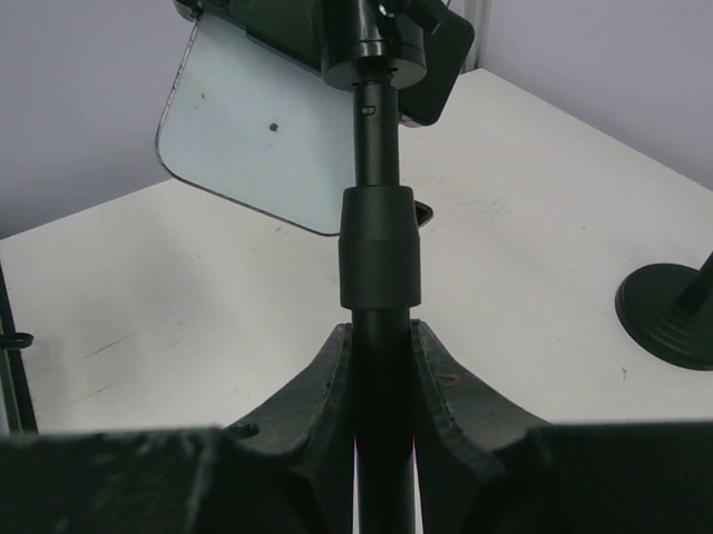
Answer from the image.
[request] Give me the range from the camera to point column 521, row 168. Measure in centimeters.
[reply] 58.7 centimeters
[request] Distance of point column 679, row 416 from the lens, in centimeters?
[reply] 36.2 centimeters
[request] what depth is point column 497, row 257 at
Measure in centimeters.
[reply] 48.5 centimeters
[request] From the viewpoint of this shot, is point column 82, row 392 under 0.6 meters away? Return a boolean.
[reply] true
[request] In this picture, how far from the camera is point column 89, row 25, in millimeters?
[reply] 517 millimeters
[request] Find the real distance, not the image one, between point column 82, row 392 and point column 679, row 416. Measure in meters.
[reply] 0.478 meters
